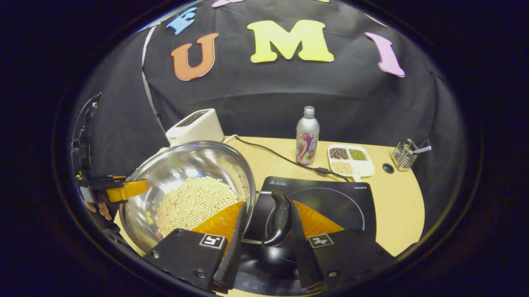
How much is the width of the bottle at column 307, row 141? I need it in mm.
Maybe 61 millimetres.
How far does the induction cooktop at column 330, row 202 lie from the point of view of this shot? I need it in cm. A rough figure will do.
Somewhere near 23 centimetres.
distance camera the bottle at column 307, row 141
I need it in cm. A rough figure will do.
Depth: 35 centimetres.
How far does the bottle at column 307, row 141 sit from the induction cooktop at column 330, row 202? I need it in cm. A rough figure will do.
About 19 centimetres.
